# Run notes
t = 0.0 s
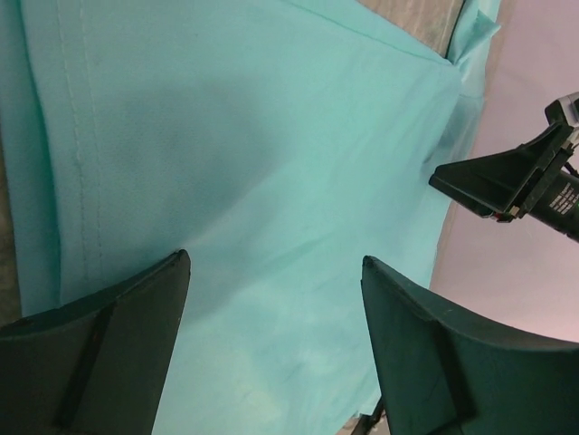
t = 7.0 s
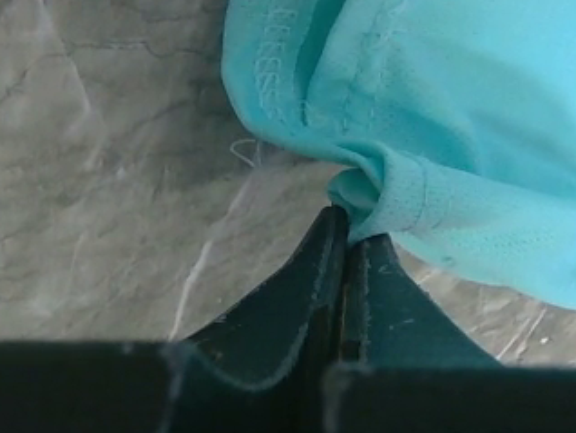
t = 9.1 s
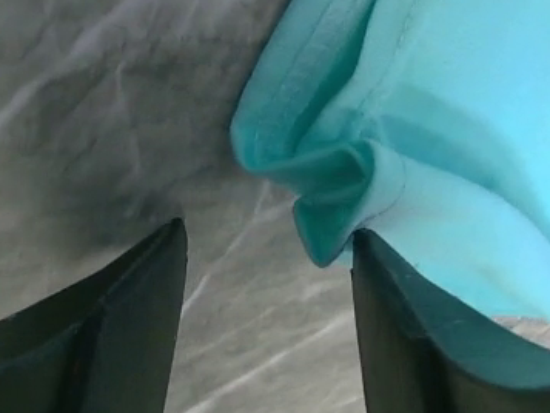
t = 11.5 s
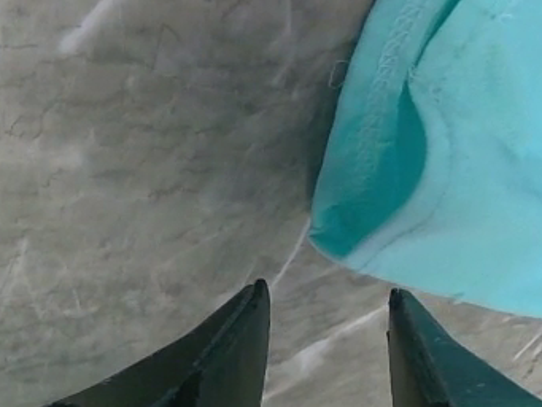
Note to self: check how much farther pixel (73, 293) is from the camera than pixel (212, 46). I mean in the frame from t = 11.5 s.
1.1 inches.
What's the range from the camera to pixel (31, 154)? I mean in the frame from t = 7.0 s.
5.5 inches.
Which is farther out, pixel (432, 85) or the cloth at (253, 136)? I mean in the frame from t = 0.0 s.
Pixel (432, 85).
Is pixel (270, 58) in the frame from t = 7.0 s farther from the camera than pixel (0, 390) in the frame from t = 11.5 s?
No.
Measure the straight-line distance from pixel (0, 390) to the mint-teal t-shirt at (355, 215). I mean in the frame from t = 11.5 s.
4.6 inches.
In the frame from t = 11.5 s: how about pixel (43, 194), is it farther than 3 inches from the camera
Yes.
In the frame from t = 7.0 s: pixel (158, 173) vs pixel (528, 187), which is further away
Pixel (528, 187).
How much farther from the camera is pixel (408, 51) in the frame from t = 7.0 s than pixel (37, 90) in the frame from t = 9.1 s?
1.4 inches.
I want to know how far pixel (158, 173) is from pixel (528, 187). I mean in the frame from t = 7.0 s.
3.8 inches.
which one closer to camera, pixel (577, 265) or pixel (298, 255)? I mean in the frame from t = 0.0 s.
Pixel (298, 255).
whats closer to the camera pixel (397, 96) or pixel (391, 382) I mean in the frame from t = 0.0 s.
Pixel (391, 382).
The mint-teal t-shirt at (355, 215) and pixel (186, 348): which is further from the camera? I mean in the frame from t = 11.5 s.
The mint-teal t-shirt at (355, 215).
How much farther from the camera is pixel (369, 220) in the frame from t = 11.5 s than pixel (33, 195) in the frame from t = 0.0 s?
3.2 inches.
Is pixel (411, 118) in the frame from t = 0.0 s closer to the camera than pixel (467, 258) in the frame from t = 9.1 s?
No.
